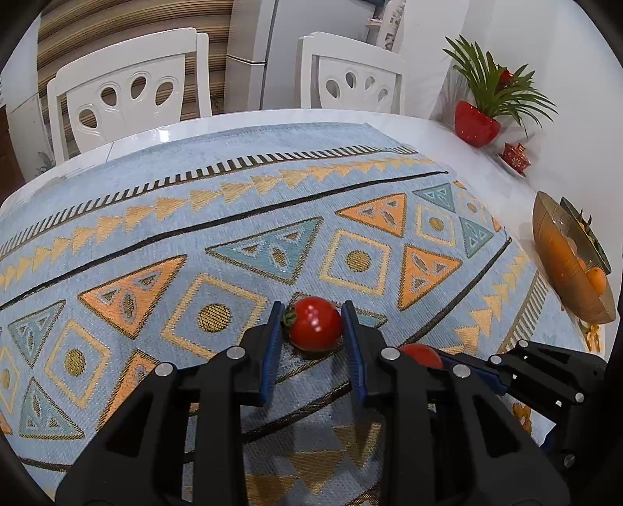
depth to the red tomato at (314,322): 11 cm.
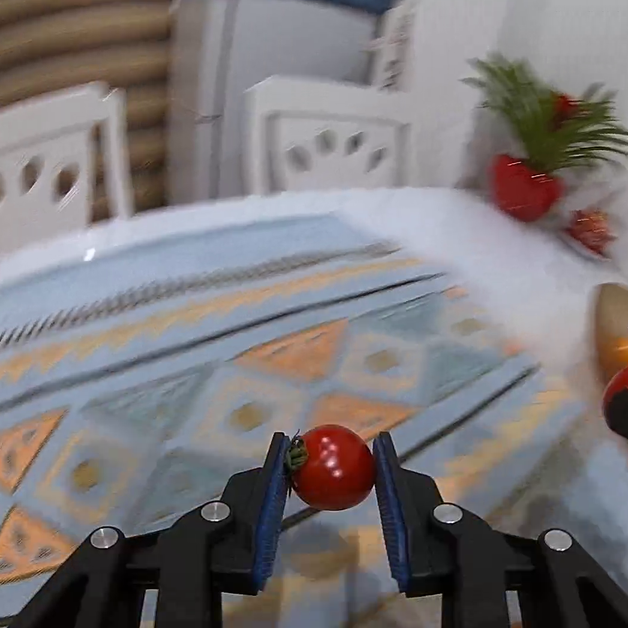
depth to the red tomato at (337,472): 11 cm.
